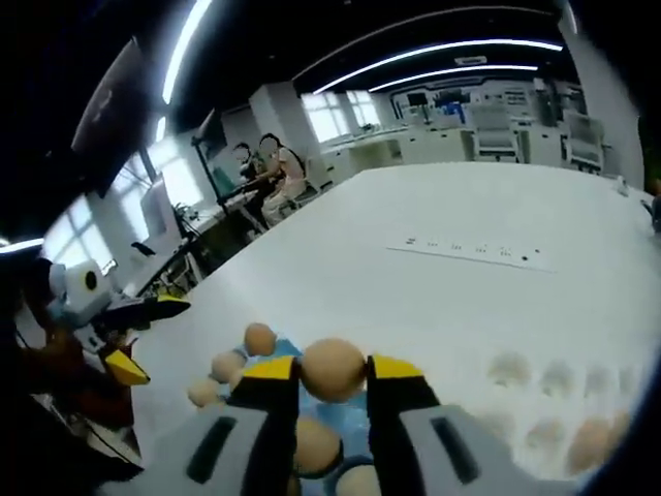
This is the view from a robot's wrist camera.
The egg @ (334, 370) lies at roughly 10.2 cm from the camera.
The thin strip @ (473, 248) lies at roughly 28.6 cm from the camera.
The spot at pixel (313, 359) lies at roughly 10.8 cm from the camera.
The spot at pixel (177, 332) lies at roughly 36.4 cm from the camera.
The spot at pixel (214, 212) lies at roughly 191.2 cm from the camera.
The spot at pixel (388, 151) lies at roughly 324.3 cm from the camera.
